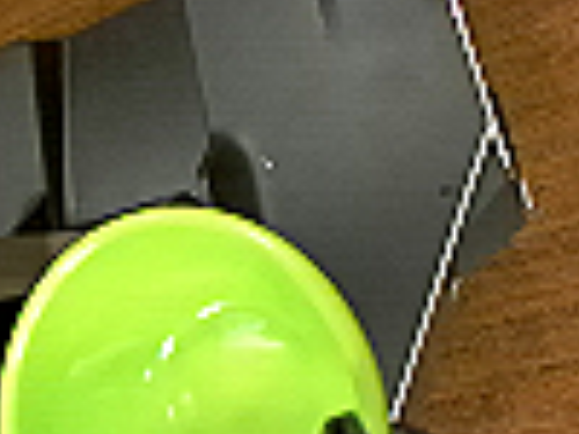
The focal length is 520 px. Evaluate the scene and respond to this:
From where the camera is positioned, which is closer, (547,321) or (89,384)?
(89,384)

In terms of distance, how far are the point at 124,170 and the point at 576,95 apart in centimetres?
51.9

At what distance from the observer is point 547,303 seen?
625mm

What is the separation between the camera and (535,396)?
0.639 meters

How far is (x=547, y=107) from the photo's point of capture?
60.1cm

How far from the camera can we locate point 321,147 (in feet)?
1.413

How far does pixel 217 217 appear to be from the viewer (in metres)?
0.153

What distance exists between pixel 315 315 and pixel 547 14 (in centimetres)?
62.7

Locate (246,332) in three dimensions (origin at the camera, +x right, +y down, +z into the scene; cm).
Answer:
(-1.4, 3.7, 17.0)

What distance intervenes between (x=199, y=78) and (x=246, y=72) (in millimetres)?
46

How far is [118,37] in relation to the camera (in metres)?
0.572

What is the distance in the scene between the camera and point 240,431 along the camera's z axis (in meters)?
0.167

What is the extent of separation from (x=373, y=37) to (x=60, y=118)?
356mm

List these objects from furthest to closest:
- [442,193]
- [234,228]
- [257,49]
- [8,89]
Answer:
[8,89], [257,49], [442,193], [234,228]

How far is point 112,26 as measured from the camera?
580 millimetres

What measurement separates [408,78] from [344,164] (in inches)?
3.32

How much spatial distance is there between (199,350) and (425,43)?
1.073 ft

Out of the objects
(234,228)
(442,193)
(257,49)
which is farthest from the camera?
(257,49)

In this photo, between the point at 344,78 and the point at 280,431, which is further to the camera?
the point at 344,78

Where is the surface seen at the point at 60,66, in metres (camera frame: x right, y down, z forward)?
(-0.261, -0.173, 0.595)

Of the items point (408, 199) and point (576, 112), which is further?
point (576, 112)

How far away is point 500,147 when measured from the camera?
393 mm

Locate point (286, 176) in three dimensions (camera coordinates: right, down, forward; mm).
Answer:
(-2, -34, 438)
